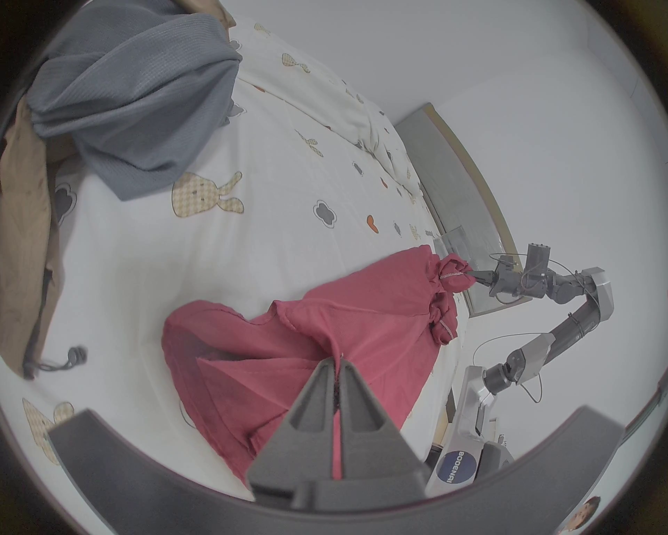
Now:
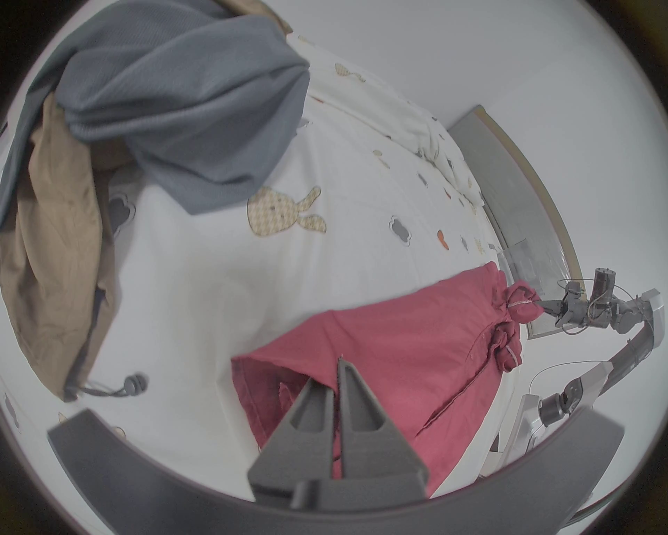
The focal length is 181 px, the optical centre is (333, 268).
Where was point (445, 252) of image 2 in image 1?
[374, 235]
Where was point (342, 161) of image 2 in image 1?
[271, 149]
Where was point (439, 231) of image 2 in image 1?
[369, 216]
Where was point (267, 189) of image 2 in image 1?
[192, 175]
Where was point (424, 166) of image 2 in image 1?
[363, 157]
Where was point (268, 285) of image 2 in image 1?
[185, 261]
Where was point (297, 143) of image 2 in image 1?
[227, 131]
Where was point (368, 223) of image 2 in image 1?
[290, 206]
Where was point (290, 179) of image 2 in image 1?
[214, 165]
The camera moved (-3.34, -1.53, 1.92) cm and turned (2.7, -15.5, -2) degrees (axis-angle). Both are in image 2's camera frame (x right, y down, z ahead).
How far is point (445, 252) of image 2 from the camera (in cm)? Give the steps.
Match in image 1: (374, 235)
Lens distortion: too large to triangulate
Depth ≈ 30.8 cm
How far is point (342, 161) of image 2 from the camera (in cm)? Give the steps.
Match in image 1: (271, 149)
Lens distortion: too large to triangulate
Depth ≈ 23.3 cm
